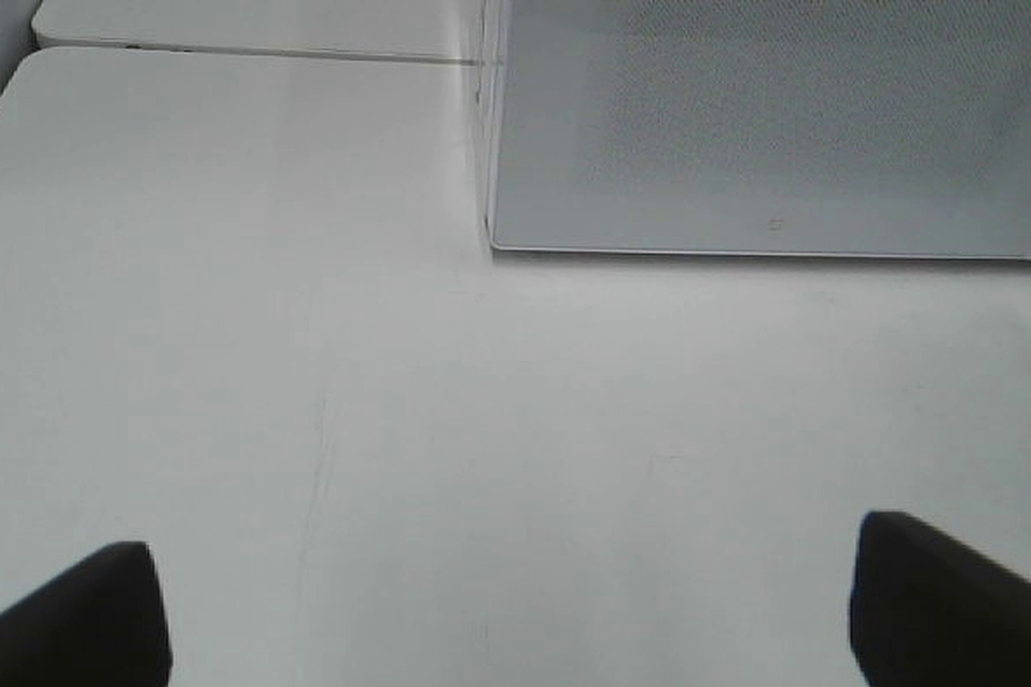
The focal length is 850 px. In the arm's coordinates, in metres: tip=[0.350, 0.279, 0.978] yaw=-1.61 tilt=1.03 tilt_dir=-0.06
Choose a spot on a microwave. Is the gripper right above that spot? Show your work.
Microwave: pixel (778, 122)
Going straight down, the gripper lands: below the picture
Offset right in the picture ~ 0.165 m
Offset up in the picture ~ 0.379 m
Picture right, in the arm's axes = (cos(yaw), sin(yaw)) = (cos(-1.61), sin(-1.61)) = (-0.039, -0.999)
Picture up, in the arm's axes = (-sin(yaw), cos(yaw)) = (0.999, -0.039)
Move = offset right * picture right + offset up * picture up = 0.165 * (-0.039, -0.999) + 0.379 * (0.999, -0.039) = (0.372, -0.180) m
New position = tip + move = (0.350, 0.279) + (0.372, -0.180) = (0.722, 0.099) m
Distance to move = sqrt(0.372**2 + (-0.180)**2) = 0.413 m
Lined up (within 0.02 m)? 0.413 >= 0.02, so no
